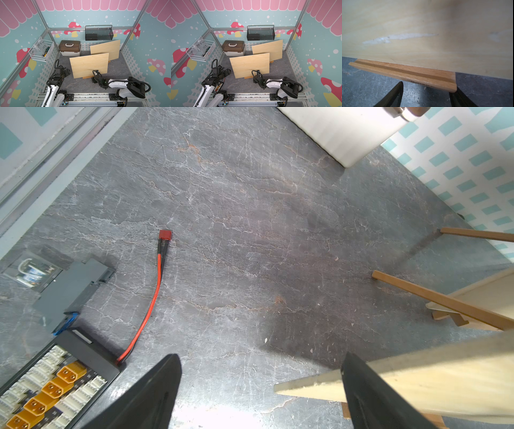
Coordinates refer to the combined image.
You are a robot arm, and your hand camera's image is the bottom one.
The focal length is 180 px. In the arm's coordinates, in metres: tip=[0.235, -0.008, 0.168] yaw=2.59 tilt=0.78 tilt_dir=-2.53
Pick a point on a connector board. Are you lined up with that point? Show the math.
Connector board: pixel (50, 385)
Spot straight below the gripper: (216, 331)
Gap right in the image ≈ -0.148 m
Gap up in the image ≈ -0.035 m
Image right, in the arm's axes = (cos(yaw), sin(yaw)) = (cos(2.59), sin(2.59)) = (-0.852, 0.524)
Image up, in the arm's axes = (-sin(yaw), cos(yaw)) = (-0.524, -0.852)
Move = gap right × image right + gap up × image up = -0.148 × (-0.852, 0.524) + (-0.035) × (-0.524, -0.852) = (0.144, -0.048) m
Goal = tip + move = (0.235, -0.008) + (0.144, -0.048) = (0.379, -0.056) m
Distance to move = √(0.144² + (-0.048)²) = 0.152 m
Lined up (within 0.02 m)? 0.152 ≥ 0.02, so no
